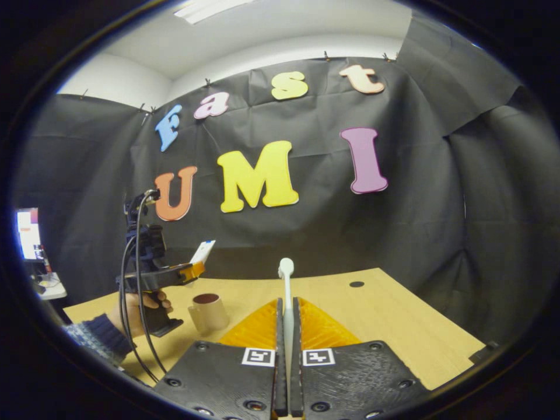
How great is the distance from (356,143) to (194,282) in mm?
1034

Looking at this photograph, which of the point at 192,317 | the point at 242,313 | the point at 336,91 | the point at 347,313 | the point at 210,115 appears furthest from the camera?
the point at 210,115

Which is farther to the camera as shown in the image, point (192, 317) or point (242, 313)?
point (242, 313)

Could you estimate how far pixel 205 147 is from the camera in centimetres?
92.0

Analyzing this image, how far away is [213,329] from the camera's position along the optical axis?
1.194 feet

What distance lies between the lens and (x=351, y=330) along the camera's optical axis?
323 millimetres

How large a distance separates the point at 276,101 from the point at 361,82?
18.63 inches

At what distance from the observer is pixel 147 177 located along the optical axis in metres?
1.010

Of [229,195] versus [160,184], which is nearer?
[229,195]

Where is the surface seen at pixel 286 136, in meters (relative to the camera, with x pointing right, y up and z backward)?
(0.027, 0.388, -0.805)

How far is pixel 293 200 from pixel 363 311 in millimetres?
542

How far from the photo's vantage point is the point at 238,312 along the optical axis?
490mm

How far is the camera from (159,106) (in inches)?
44.09

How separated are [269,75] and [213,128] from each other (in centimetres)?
50.9

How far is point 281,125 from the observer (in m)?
0.820

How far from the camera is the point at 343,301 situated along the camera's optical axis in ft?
1.574

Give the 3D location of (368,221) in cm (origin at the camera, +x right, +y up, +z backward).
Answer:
(35.7, -5.4, -69.4)

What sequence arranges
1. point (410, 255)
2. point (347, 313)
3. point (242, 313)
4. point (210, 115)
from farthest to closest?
point (210, 115) → point (410, 255) → point (242, 313) → point (347, 313)

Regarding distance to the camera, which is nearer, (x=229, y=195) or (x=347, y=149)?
(x=347, y=149)

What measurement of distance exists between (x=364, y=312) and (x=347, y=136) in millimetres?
719

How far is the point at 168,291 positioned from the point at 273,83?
1.341m

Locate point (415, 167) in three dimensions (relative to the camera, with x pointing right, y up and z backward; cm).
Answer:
(56.9, 21.0, -61.9)

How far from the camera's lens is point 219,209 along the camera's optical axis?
85.9 cm
